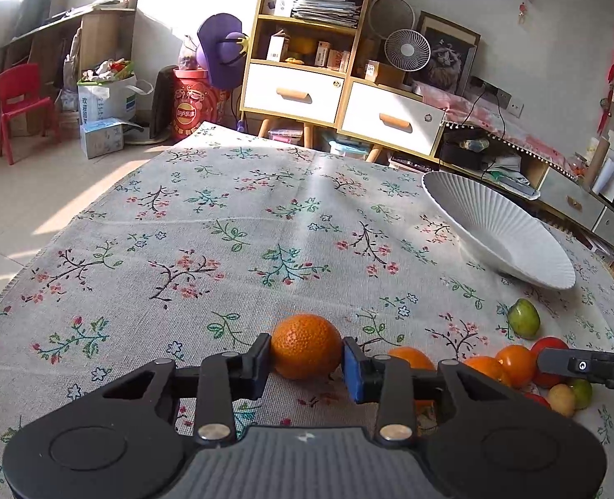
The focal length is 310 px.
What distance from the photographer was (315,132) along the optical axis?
3.889 feet

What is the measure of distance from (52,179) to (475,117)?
1.649m

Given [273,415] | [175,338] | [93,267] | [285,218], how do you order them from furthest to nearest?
[285,218] → [93,267] → [175,338] → [273,415]

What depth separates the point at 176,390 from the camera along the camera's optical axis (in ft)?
0.277

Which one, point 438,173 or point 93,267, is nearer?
point 93,267

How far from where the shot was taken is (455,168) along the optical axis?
110.5cm

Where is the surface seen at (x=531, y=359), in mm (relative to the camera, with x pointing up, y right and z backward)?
(-71, 154, -159)

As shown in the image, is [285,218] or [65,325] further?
[285,218]

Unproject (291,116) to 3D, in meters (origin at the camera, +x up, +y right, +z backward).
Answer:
(0.508, -0.060, -1.106)

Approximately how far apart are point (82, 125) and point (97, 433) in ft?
4.942

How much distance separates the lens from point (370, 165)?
43.0 cm

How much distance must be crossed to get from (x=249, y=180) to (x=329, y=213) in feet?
0.312

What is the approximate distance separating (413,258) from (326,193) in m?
0.110

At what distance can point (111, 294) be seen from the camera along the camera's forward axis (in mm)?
168

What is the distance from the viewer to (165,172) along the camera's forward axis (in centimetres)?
30.7

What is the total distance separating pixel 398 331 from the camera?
0.629 ft

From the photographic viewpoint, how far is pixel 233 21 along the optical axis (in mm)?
989

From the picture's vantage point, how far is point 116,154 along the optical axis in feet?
3.597

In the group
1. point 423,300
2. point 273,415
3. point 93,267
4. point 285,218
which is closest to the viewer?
point 273,415

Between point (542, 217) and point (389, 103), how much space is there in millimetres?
908

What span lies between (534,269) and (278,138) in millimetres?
1100

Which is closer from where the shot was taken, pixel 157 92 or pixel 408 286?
pixel 408 286

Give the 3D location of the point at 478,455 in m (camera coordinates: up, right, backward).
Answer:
(-0.040, 0.035, -0.044)
